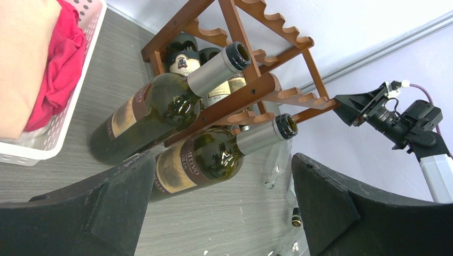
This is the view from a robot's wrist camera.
If a vertical line through the gripper splits the frame and I delete the piece lacking the label seen at <180, 176>, is it the left or right piece that gets deleted?
Right
If a ripple spread out evenly in all directions from the camera, which object would it pass first, the wine bottle seen at <183, 60> or the label seen at <180, 176>?
The label
Suppose a laser rangefinder on the camera measures both. Which reflection returns sooner, the label seen at <180, 176> or the wine bottle seen at <183, 60>?
The label
I want to add a text label beside the wine bottle seen at <183, 60> on its side away from the gripper. Should it go to the right or left of the wine bottle seen at <183, 60>?
Left
